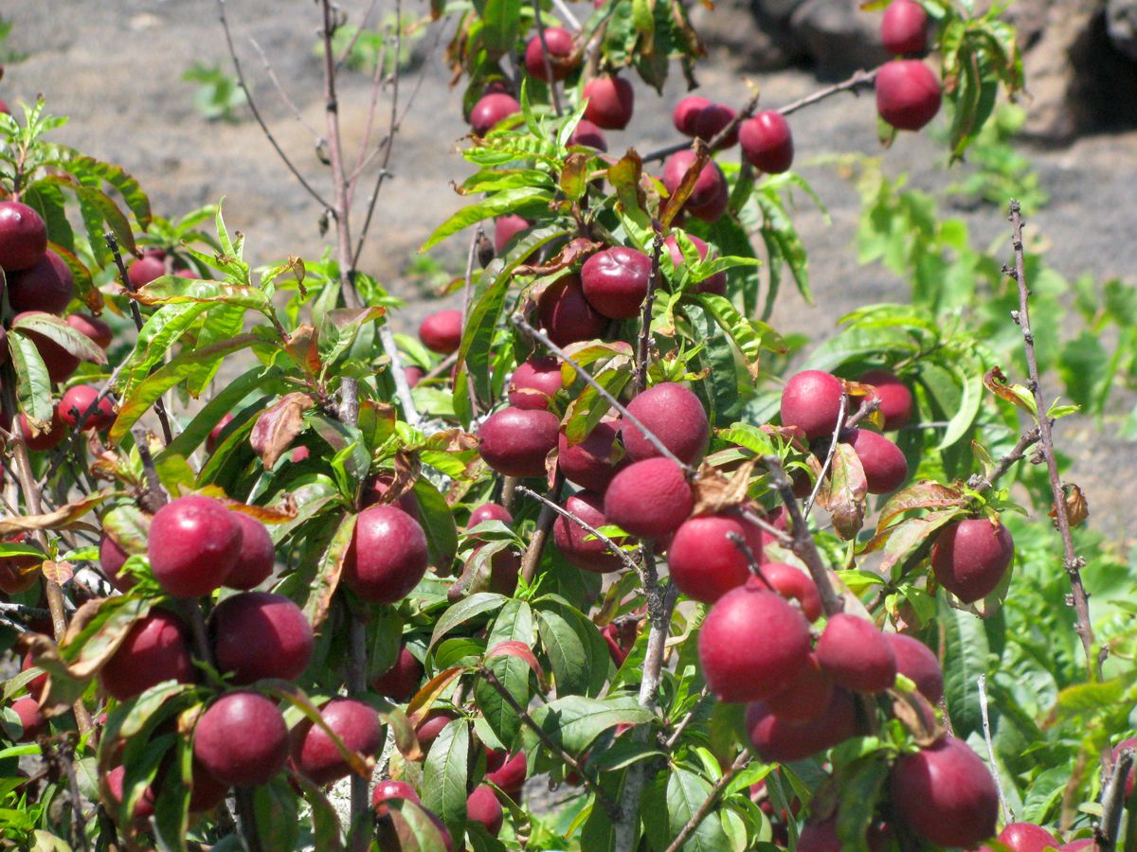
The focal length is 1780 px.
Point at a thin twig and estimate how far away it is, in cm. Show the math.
Location: (1048, 453)
Opposite edges: (1011, 201), (1092, 678)
Size in the image = sqrt((1092 - 1011)^2 + (678 - 201)^2) = 484 px
True size: about 26.9 cm
Depth = focal length * true size / size in the image = 1780 * 26.9 / 484 = 98.9 cm
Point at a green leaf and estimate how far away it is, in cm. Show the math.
Location: (171, 381)
Opposite edges: (110, 427), (254, 334)
Size in the image = sqrt((254 - 110)^2 + (427 - 334)^2) = 171 px
True size: about 9.8 cm
Depth = focal length * true size / size in the image = 1780 * 9.8 / 171 = 102.0 cm
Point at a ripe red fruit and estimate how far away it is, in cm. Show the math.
Location: (751, 644)
Opposite edges: (720, 700), (779, 596)
Size in the image = sqrt((779 - 720)^2 + (700 - 596)^2) = 120 px
True size: about 5.3 cm
Depth = focal length * true size / size in the image = 1780 * 5.3 / 120 = 78.6 cm
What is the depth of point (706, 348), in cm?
109.2
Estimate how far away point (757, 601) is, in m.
0.803
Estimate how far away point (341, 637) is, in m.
1.017
